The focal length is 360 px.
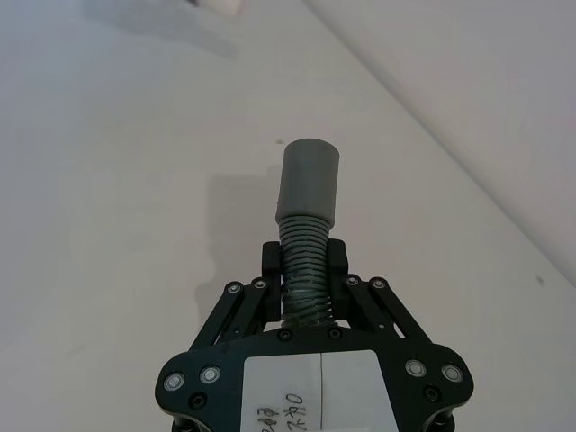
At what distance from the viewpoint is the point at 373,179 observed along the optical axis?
35.4 cm

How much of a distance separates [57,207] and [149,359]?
0.131 metres

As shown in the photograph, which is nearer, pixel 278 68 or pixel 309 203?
pixel 309 203

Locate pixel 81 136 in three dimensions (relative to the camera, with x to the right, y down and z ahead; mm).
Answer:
(-170, -65, 287)

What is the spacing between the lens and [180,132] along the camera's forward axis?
1.036ft

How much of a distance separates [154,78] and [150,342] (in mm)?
241

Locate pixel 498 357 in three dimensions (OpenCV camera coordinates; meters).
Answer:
(0.177, 0.121, 0.298)

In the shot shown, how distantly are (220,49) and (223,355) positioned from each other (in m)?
0.358

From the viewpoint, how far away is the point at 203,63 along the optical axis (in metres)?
0.366

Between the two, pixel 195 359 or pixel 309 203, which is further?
pixel 309 203

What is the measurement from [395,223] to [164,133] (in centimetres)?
22.6

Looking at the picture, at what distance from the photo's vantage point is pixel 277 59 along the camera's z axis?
40.7 centimetres

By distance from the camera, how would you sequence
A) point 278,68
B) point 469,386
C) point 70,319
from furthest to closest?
1. point 278,68
2. point 70,319
3. point 469,386

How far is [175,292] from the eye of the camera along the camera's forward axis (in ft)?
0.827

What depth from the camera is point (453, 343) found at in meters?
0.291

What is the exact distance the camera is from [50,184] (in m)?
0.263

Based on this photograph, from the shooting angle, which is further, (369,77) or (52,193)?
(369,77)

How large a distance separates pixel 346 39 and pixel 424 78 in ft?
0.389

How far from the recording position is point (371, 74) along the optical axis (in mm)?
447

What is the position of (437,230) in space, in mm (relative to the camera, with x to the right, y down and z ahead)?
(144, 14, 343)

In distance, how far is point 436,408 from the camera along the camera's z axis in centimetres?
9.5

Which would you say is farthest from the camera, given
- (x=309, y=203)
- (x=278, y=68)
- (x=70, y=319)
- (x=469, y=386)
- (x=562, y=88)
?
(x=278, y=68)

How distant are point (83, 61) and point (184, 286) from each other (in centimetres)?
23.1
